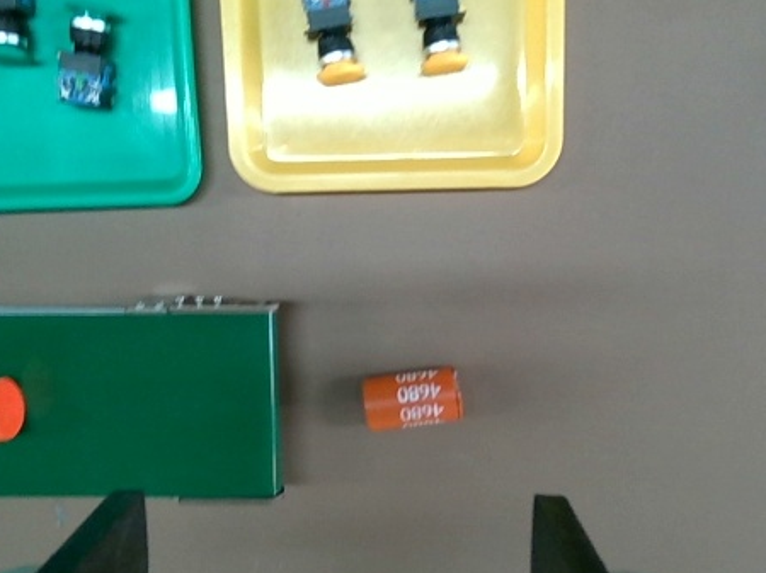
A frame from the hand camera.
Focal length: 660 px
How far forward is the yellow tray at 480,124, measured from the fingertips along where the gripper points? 40.0cm
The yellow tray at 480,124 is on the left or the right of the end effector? Right
